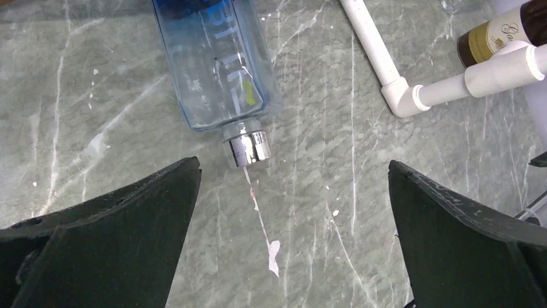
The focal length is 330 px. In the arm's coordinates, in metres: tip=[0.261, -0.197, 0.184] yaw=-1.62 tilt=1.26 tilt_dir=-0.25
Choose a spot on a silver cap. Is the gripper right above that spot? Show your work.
Silver cap: pixel (246, 149)
Going straight down, the gripper lands at: (199, 197)
Error right in the picture ≈ 0.009 m
Error up in the picture ≈ 0.026 m
Picture right, in the arm's axes = (cos(yaw), sin(yaw)) = (cos(-1.62), sin(-1.62)) = (-0.049, -0.999)
Picture up, in the arm's axes = (-sin(yaw), cos(yaw)) = (0.999, -0.049)
Move = error right × picture right + error up × picture up = 0.009 × (-0.049, -0.999) + 0.026 × (0.999, -0.049) = (0.026, -0.010) m
New position = tip + move = (0.261, -0.197) + (0.026, -0.010) = (0.287, -0.207) m
Length of the move = √(0.026² + (-0.010)²) = 0.028 m
Lined up (within 0.02 m)? 0.028 ≥ 0.02, so no
